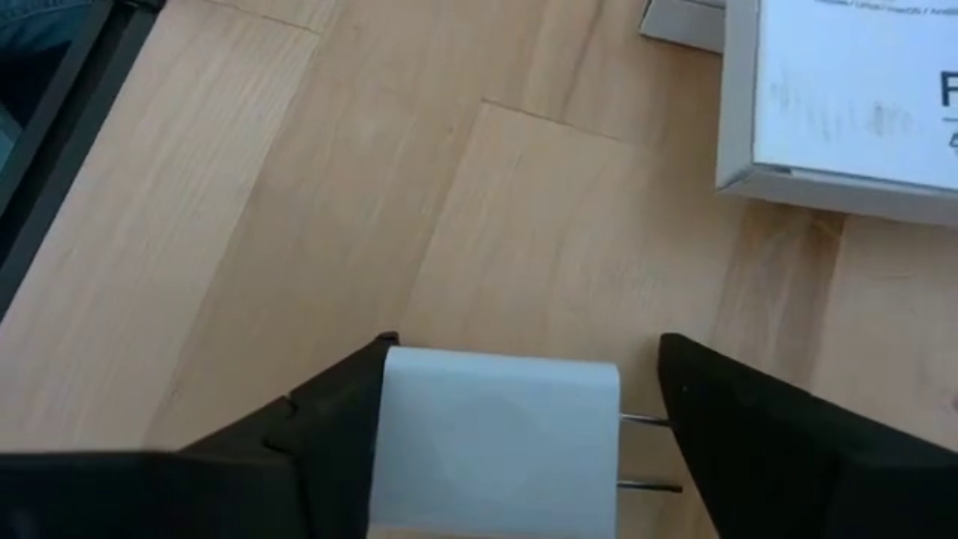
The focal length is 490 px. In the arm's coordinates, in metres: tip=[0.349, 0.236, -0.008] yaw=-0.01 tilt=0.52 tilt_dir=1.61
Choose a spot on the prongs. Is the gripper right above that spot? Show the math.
Prongs: pixel (645, 421)
Going straight down, the gripper lands at: (527, 355)
Error right in the picture ≈ 0.025 m
Error up in the picture ≈ -0.014 m
Picture right, in the arm's axes = (cos(yaw), sin(yaw)) = (cos(-0.01), sin(-0.01)) = (1.000, -0.010)
Picture up, in the arm's axes = (-sin(yaw), cos(yaw)) = (0.010, 1.000)
Move = error right × picture right + error up × picture up = 0.025 × (1.000, -0.010) + (-0.014) × (0.010, 1.000) = (0.025, -0.014) m
Target = tip + move = (0.349, 0.236) + (0.025, -0.014) = (0.374, 0.222) m
Length of the move = √(0.025² + (-0.014)²) = 0.029 m
Lined up (within 0.02 m)? 0.029 ≥ 0.02, so no
